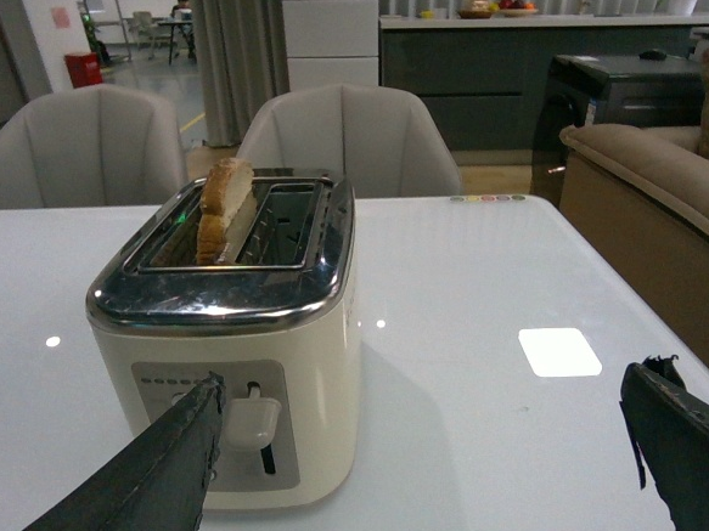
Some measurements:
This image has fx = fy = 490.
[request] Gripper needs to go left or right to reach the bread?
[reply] Left
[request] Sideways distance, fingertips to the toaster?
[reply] Left 2.3 inches
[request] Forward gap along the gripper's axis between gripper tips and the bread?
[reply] 9.3 inches
